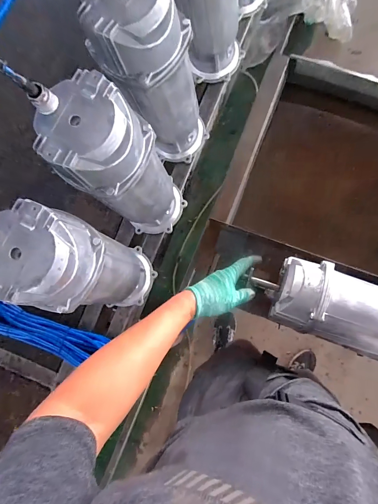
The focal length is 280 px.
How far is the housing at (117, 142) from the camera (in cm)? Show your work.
Endpoints: (39, 84), (172, 226)
Real size ≈ 33.0 cm
Apparent size = √((172 − 39)² + (226 − 84)²) = 195 px
Distance from the camera = focal length × real size / apparent size = 280 × 33.0 / 195 = 47.4 cm
